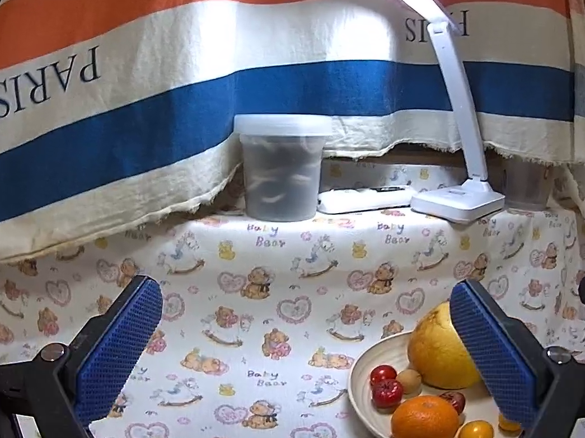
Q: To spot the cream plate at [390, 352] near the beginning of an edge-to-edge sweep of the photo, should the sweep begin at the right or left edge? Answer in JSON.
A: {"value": "right"}
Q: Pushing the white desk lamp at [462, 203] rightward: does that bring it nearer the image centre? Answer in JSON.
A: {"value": "no"}
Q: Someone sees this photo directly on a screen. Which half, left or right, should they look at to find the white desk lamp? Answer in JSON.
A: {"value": "right"}
